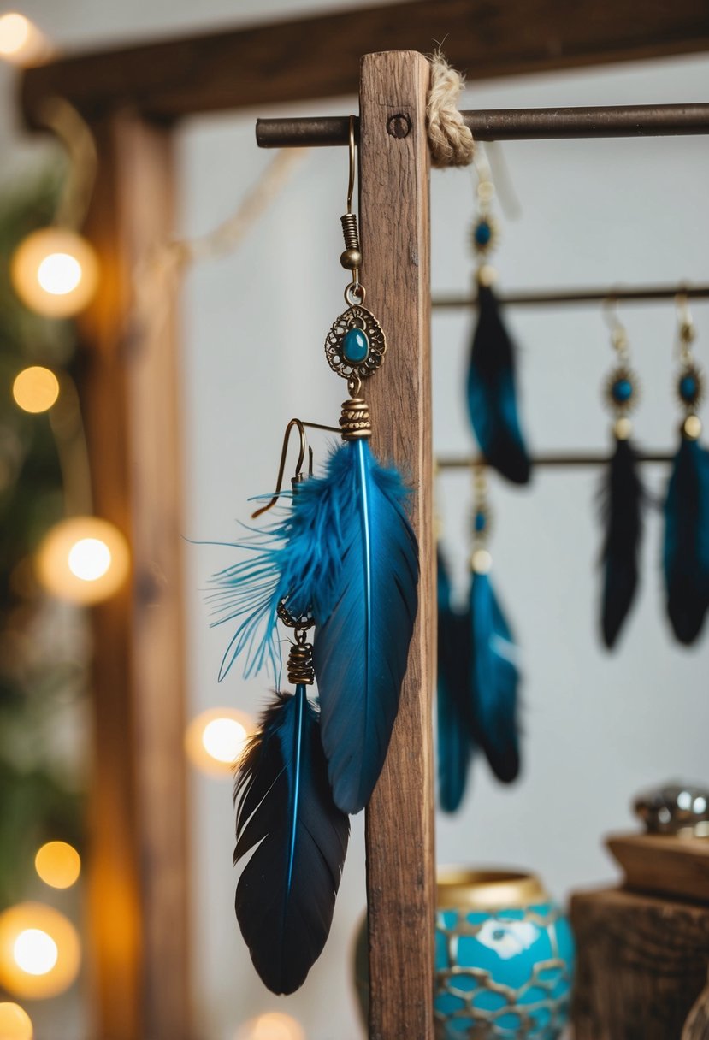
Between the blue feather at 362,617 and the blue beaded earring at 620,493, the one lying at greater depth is the blue beaded earring.
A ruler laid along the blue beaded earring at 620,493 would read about eight centimetres.
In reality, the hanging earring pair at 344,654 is three centimetres wide.
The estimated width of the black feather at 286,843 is two centimetres.
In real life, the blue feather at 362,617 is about six centimetres long.
